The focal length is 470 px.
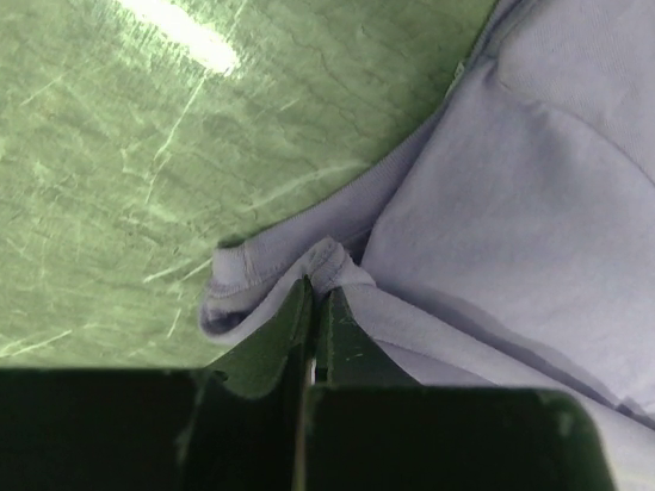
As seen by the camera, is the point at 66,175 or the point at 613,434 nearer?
the point at 66,175

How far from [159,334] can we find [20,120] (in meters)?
0.10

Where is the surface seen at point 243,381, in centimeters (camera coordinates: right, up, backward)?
(-1.3, -2.1, -7.3)

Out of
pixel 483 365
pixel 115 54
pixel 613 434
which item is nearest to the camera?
pixel 115 54

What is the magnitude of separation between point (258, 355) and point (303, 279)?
0.200ft

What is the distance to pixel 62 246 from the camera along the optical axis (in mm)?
179

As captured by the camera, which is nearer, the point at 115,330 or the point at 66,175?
the point at 66,175

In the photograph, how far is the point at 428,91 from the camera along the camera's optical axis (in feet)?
0.47

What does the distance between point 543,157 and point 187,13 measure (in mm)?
120

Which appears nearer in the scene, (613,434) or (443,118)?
(443,118)

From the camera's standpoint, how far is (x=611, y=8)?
128 mm

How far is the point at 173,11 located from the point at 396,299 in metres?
0.12

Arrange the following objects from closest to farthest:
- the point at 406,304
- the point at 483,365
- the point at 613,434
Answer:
1. the point at 406,304
2. the point at 483,365
3. the point at 613,434

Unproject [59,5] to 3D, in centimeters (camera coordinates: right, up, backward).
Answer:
(-7.3, 6.6, -12.7)

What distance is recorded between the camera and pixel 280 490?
6.9cm

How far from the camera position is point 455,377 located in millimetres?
198

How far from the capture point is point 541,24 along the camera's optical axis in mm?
129

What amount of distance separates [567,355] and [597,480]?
0.21 m

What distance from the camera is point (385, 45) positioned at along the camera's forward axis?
13.4 centimetres

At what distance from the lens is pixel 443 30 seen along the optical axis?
0.13 m

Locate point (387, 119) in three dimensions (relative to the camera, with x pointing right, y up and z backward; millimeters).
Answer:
(19, 40, -148)

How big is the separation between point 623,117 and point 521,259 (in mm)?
62

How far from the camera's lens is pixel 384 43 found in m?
0.13
